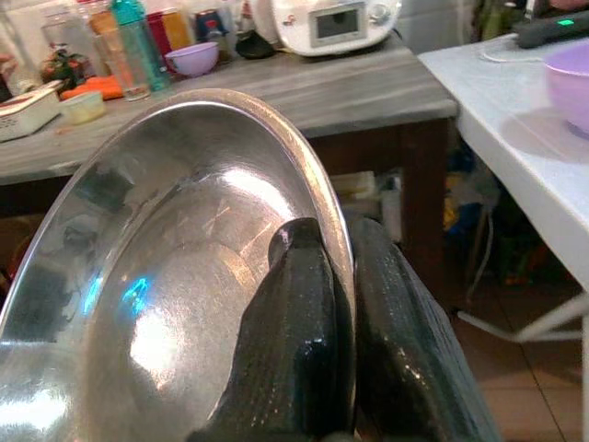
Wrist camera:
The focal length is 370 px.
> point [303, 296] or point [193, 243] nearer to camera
I'd say point [303, 296].
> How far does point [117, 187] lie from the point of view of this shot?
0.167 metres, roughly.
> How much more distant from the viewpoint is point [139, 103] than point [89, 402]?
The gap is 0.667 metres.
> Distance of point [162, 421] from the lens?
It's 0.134 metres away.
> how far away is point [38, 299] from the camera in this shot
Maybe 0.164 metres.
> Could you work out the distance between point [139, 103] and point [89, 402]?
Roughly 0.785 metres in a straight line.
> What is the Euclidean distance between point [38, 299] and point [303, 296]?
They're about 0.153 metres apart.
